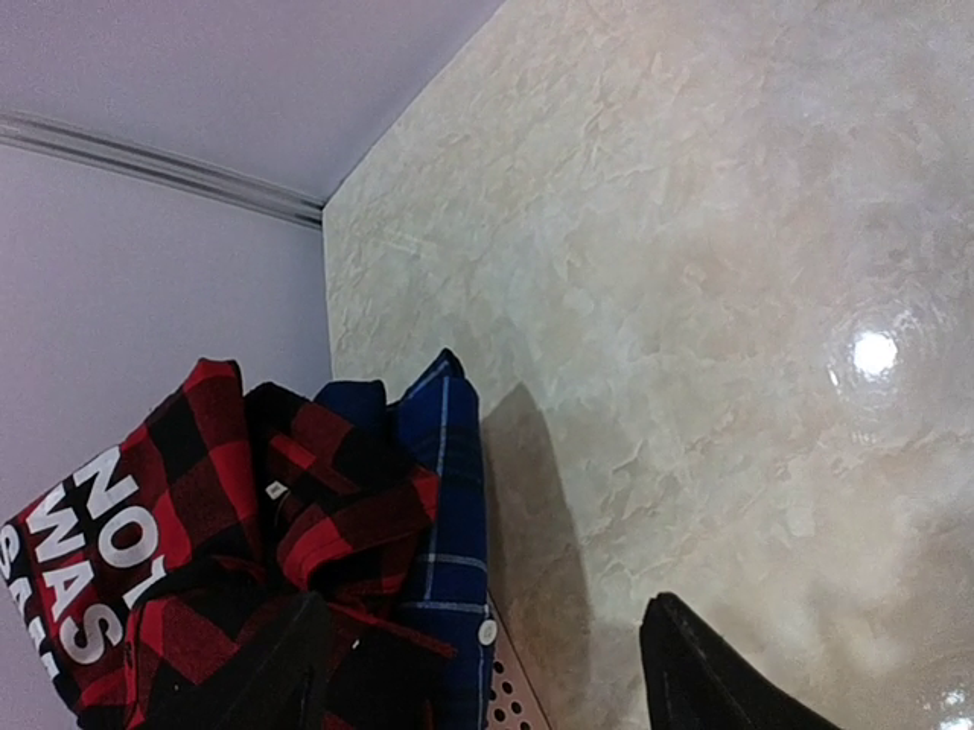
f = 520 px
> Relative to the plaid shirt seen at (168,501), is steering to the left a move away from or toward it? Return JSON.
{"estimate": "toward"}
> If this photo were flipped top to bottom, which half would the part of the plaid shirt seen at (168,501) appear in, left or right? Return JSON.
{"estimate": "left"}
